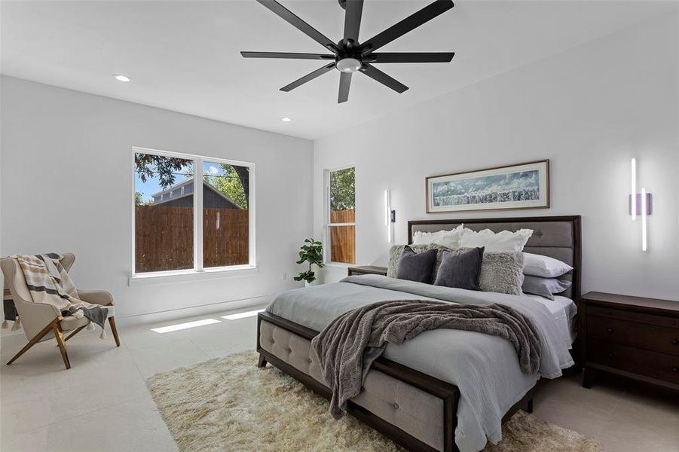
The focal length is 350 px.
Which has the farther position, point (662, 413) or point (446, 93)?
point (446, 93)

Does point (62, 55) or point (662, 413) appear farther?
point (62, 55)

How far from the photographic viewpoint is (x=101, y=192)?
414cm

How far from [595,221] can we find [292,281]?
4.32m

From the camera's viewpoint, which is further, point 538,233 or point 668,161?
point 538,233

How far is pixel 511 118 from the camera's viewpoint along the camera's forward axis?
3543 millimetres

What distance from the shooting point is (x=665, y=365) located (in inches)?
90.7

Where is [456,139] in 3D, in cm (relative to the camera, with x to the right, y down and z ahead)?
(136, -101, 404)

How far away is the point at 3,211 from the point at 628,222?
5846mm

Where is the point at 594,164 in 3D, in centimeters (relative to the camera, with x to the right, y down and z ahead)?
(221, -53, 299)

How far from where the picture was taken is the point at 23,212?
3656 mm

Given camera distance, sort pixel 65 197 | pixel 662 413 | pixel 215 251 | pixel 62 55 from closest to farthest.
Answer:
pixel 662 413, pixel 62 55, pixel 65 197, pixel 215 251

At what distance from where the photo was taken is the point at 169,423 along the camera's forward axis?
84.7 inches

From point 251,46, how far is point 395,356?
275cm

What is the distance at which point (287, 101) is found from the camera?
4293mm

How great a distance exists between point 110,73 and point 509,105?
13.4ft

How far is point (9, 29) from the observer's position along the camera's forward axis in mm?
2762

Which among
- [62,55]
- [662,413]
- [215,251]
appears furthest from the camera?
[215,251]

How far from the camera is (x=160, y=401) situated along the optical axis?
243cm

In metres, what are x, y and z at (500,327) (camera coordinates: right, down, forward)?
(0.90, 0.56, 1.92)

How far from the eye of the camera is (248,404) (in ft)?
7.74

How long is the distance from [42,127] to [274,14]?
304cm

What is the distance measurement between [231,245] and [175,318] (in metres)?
1.29
